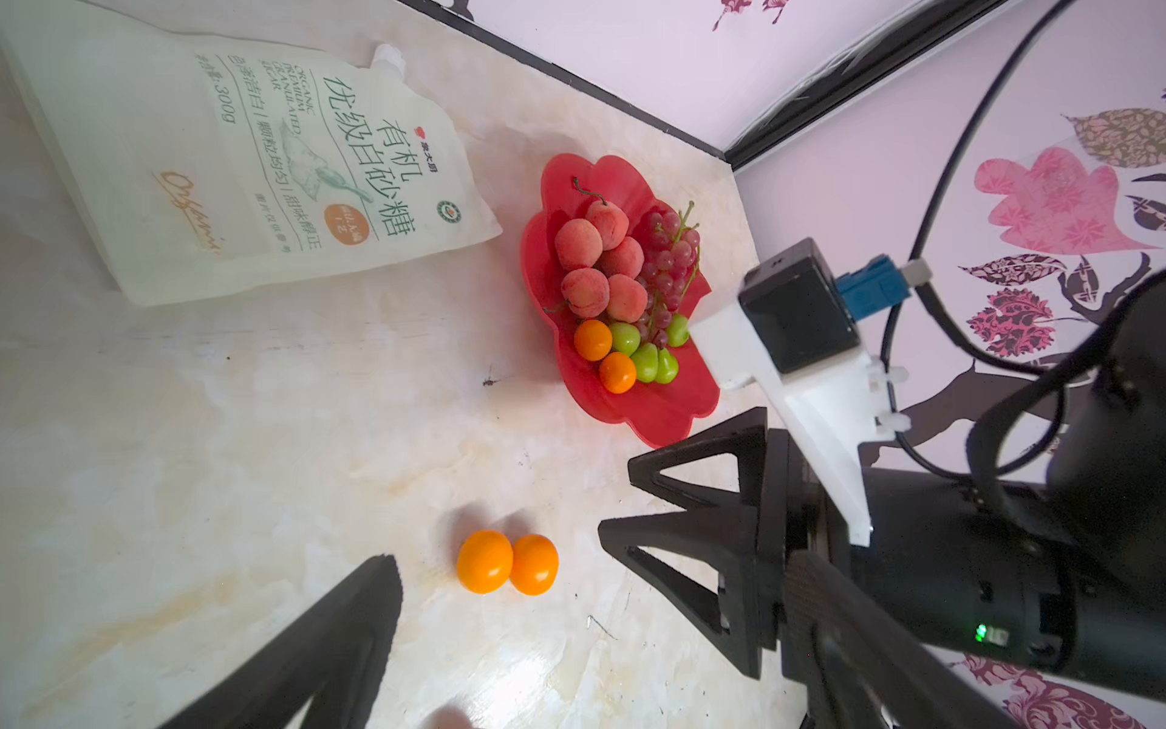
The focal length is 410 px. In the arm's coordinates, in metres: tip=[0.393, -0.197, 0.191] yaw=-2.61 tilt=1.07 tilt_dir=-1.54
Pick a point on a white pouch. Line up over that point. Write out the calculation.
White pouch: pixel (252, 163)
Spot straight below the gripper: (364, 557)
Offset right in the picture ≈ -0.096 m
Offset up in the picture ≈ 0.177 m
Picture right, in the arm's axes = (cos(yaw), sin(yaw)) = (cos(-2.61), sin(-2.61)) = (-0.862, -0.507)
Picture up, in the arm's axes = (-sin(yaw), cos(yaw)) = (0.507, -0.862)
Move = offset right × picture right + offset up × picture up = -0.096 × (-0.862, -0.507) + 0.177 × (0.507, -0.862) = (0.172, -0.104) m
Target = tip + move = (0.393, -0.197) + (0.172, -0.104) = (0.565, -0.301) m
Length of the move = √(0.172² + (-0.104)²) = 0.201 m
Lined up to begin with (within 0.02 m)? 0.201 ≥ 0.02, so no
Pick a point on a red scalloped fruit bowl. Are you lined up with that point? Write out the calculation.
Red scalloped fruit bowl: pixel (658, 408)
Spot straight below the gripper: (364, 557)
Offset right in the picture ≈ 0.215 m
Offset up in the picture ≈ 0.109 m
Picture right, in the arm's axes = (cos(yaw), sin(yaw)) = (cos(-2.61), sin(-2.61)) = (-0.862, -0.507)
Picture up, in the arm's axes = (-sin(yaw), cos(yaw)) = (0.507, -0.862)
Move = offset right × picture right + offset up × picture up = 0.215 × (-0.862, -0.507) + 0.109 × (0.507, -0.862) = (-0.130, -0.203) m
Target = tip + move = (0.393, -0.197) + (-0.130, -0.203) = (0.263, -0.400) m
Length of the move = √((-0.130)² + (-0.203)²) = 0.241 m
Lined up (within 0.02 m)? 0.241 ≥ 0.02, so no
